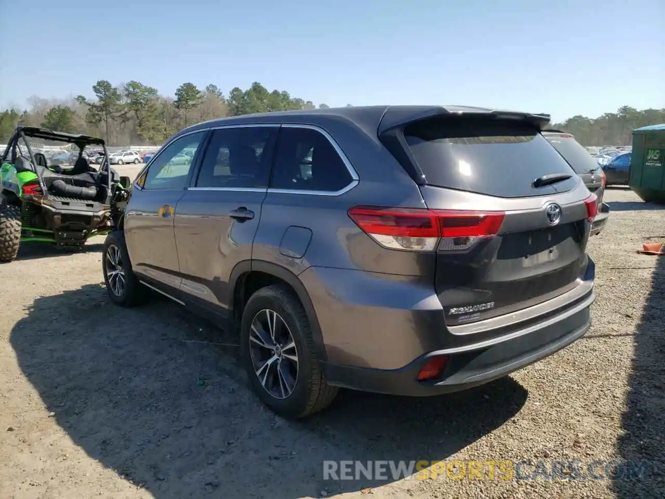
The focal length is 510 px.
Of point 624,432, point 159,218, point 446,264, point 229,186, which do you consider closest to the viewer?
point 446,264

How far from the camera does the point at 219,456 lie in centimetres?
288

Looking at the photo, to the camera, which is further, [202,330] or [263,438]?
[202,330]

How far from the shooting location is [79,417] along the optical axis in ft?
10.8

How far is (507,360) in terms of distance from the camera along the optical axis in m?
2.68

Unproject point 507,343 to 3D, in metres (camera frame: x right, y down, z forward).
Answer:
(0.92, 0.50, 2.67)

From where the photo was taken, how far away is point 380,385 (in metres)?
2.63

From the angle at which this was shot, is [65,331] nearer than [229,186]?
No

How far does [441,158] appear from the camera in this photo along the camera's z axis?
266cm

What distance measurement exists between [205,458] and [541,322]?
205 centimetres

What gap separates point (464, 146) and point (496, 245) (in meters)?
0.58

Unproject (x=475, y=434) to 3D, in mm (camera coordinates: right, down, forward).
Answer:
(850, 1100, 3018)

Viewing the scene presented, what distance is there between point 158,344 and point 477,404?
2.74 meters

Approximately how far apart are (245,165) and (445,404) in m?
2.15

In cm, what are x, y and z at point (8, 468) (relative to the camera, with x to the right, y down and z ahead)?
(-179, 121, 280)

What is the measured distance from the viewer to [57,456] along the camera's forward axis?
115 inches

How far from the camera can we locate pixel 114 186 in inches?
338

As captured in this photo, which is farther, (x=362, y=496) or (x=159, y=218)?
(x=159, y=218)

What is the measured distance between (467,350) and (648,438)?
1.31 metres

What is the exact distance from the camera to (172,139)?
15.4ft

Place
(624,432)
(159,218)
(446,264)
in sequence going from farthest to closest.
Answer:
(159,218) → (624,432) → (446,264)

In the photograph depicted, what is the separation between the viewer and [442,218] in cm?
244

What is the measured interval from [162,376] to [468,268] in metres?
2.55
